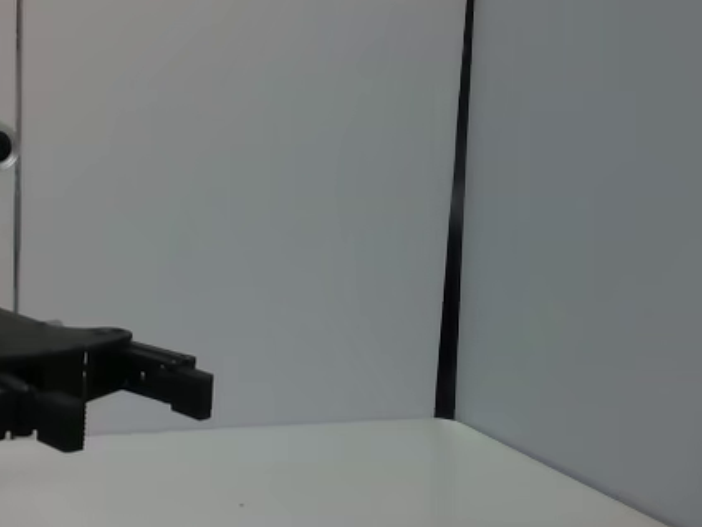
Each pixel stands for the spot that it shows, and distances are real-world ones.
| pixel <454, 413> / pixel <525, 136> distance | 29.9 cm |
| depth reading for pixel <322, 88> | 90.9 cm |
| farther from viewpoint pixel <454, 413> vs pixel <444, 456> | pixel <454, 413> |
